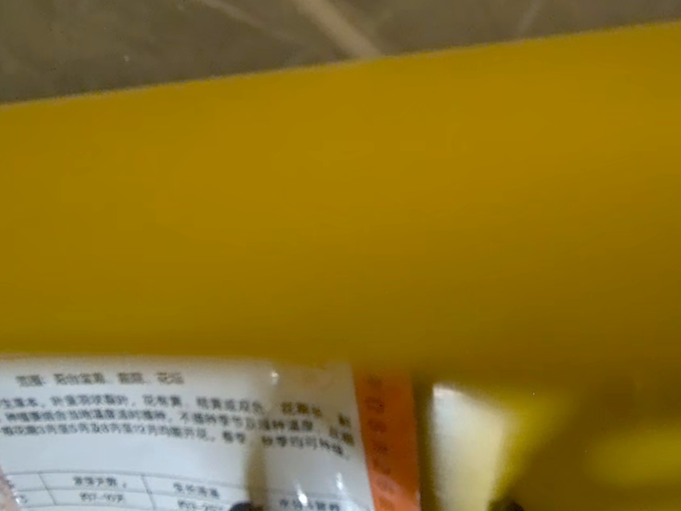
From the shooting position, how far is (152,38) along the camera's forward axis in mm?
78

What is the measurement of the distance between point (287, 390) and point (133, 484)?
43mm

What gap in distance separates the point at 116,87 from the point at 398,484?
7.6 centimetres

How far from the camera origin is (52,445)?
0.367 ft

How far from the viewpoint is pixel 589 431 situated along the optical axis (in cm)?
8.4

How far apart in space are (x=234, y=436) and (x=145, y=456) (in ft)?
0.069

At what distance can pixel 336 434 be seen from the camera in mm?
93

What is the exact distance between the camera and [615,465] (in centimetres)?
8.6

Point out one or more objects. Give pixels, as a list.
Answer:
- open drawer (410,205)

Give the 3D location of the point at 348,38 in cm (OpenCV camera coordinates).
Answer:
(0.1, -2.7, 7.0)

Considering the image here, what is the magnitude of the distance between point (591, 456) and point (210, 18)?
0.277 feet

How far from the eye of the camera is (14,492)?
0.402ft

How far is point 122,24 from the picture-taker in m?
0.078

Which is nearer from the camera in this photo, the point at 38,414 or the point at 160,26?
the point at 160,26

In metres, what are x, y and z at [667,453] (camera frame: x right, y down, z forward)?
(0.050, 0.028, 0.083)

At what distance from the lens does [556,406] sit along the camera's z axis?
84 millimetres
